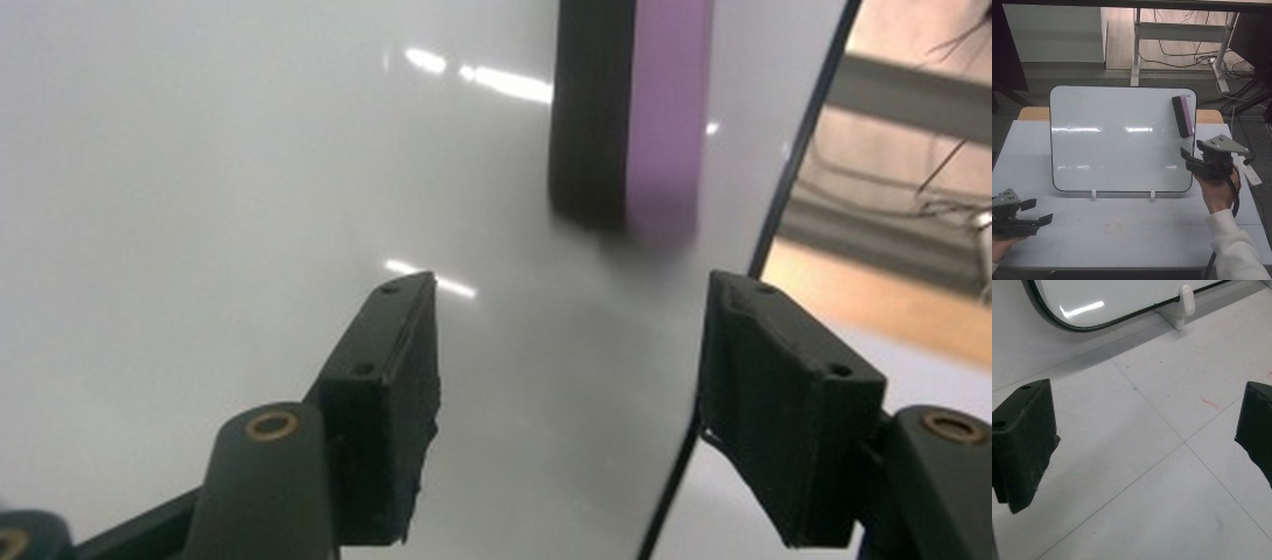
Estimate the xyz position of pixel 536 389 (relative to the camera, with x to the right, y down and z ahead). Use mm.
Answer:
(11, 30, 163)

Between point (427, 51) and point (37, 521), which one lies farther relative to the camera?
point (427, 51)

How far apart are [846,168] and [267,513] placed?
86.11 inches

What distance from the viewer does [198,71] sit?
208 mm

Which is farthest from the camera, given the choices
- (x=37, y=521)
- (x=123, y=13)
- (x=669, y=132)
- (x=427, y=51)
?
(x=123, y=13)

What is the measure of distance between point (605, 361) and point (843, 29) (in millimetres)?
100

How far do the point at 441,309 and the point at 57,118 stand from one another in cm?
17.1

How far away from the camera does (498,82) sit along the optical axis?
17.0 cm

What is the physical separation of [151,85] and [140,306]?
0.254 ft

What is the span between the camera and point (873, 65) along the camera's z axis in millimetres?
1539

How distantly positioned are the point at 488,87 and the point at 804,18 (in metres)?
0.082

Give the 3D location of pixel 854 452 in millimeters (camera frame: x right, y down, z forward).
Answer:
(43, 21, 71)

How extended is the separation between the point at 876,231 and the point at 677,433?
181.4 centimetres

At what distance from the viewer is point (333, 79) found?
0.190 metres

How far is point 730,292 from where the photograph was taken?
0.095m

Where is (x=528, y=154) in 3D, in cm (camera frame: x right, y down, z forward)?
(0.9, -3.5, 16.6)

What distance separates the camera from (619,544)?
0.154 metres

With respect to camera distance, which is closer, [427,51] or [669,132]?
[669,132]

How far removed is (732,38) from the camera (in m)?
0.149

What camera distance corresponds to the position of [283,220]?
0.632ft

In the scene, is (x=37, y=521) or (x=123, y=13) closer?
(x=37, y=521)

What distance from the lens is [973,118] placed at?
144.8 centimetres

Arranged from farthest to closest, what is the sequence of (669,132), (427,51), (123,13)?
(123,13) → (427,51) → (669,132)
